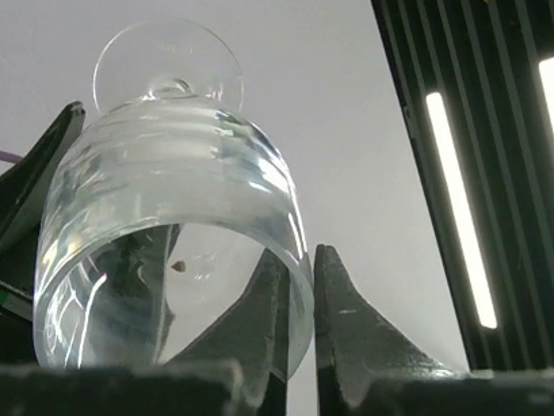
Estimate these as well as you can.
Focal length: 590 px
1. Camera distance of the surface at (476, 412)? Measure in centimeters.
3.2 centimeters.
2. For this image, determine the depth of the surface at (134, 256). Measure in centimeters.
16.8 centimeters.
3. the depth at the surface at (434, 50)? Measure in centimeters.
253.6 centimeters.
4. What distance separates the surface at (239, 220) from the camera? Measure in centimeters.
13.8 centimeters.
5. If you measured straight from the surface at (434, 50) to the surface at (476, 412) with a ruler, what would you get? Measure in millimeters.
2692 millimeters.
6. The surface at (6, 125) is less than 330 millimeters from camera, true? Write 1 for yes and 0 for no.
0
